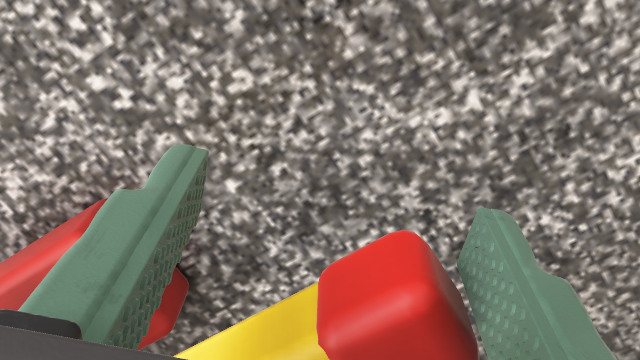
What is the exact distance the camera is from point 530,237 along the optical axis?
1.077 ft

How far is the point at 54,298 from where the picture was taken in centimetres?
8.5

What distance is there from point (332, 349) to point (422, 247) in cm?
3.5

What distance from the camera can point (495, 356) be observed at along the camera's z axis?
120 millimetres

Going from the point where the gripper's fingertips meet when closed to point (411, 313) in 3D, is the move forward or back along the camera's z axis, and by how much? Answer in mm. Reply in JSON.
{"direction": "back", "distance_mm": 27}

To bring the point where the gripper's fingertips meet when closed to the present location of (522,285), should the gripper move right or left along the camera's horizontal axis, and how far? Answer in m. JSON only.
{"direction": "right", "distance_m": 0.039}

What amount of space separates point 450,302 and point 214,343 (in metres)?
0.071

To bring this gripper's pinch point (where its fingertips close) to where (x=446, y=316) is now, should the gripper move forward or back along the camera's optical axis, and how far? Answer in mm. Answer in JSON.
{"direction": "back", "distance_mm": 24}

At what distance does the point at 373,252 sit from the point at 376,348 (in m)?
0.026

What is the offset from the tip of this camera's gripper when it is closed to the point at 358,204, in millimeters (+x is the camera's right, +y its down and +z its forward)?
(18, 6, 170)

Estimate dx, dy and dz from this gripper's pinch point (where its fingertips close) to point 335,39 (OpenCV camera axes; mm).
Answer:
(3, -80, 128)

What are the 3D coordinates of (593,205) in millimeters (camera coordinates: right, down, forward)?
(160, 15, 317)

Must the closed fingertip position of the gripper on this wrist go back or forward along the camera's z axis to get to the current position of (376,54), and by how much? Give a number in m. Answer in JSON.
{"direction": "forward", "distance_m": 0.131}

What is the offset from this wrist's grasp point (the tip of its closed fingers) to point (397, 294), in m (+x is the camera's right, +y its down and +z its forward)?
(0.013, 0.019, -0.025)

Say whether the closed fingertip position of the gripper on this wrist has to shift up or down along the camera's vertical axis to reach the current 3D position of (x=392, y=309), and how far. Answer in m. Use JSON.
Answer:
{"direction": "down", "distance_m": 0.022}

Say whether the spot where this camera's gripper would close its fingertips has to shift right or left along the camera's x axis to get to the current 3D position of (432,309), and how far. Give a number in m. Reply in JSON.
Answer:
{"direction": "right", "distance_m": 0.021}

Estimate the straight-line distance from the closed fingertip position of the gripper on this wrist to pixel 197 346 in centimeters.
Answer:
6.1

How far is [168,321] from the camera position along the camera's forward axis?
12.12 inches

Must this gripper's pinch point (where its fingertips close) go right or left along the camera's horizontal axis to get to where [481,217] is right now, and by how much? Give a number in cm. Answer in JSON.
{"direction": "right", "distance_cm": 3.8}

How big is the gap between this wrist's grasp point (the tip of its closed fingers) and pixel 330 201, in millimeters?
169
